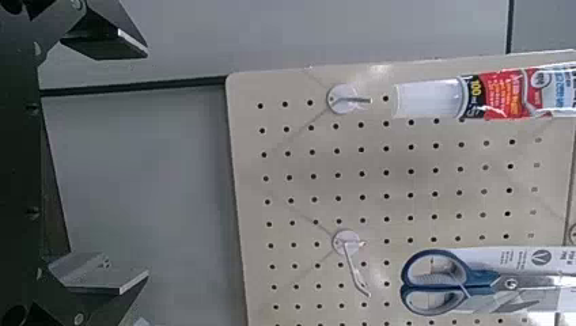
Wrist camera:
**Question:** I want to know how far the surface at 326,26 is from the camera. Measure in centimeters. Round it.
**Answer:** 35 cm.

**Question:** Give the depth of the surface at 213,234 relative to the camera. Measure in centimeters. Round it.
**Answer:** 41 cm.

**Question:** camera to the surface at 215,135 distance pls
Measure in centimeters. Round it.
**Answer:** 38 cm.

